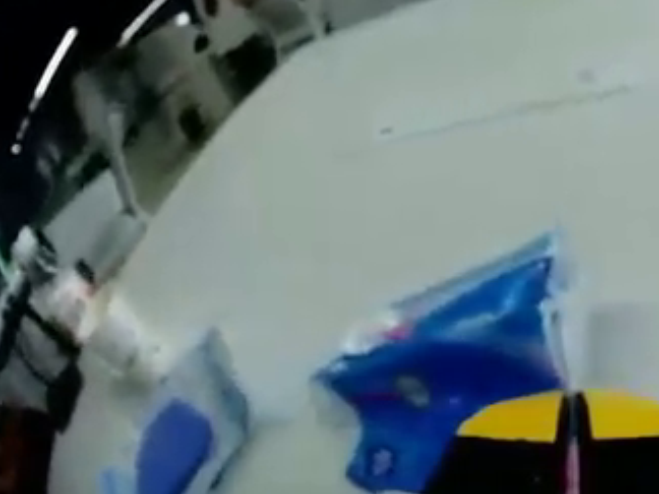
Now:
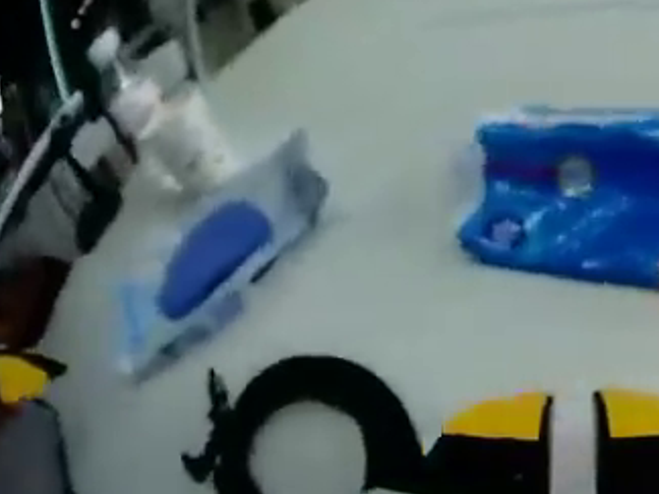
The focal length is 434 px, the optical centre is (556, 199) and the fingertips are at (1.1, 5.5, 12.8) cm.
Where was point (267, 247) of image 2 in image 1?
[215, 454]
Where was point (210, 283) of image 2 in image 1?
[176, 489]
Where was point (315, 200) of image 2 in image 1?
[243, 410]
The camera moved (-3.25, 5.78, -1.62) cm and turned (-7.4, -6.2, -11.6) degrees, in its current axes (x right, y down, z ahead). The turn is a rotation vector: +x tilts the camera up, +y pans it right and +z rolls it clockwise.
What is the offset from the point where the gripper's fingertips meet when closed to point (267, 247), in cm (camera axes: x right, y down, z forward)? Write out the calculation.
Same point in image 1: (215, 454)
Lens distortion: too large to triangulate
Depth ≈ 21.4 cm
Right of the camera ≈ -17.1 cm
Down from the camera ≈ 2.8 cm
From the fingertips = (right, down, depth) - fingertips = (-17.1, 2.8, 21.4) - (1.1, 5.5, 12.8) = (-18.2, -2.7, 8.6) cm
Between the fingers? no
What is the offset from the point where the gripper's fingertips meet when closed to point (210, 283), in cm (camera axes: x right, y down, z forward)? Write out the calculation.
Same point in image 1: (176, 489)
Lens distortion: too large to triangulate
Depth ≈ 20.0 cm
Right of the camera ≈ -21.4 cm
Down from the camera ≈ 5.2 cm
From the fingertips = (right, down, depth) - fingertips = (-21.4, 5.2, 20.0) - (1.1, 5.5, 12.8) = (-22.5, -0.3, 7.2) cm
Between the fingers? no
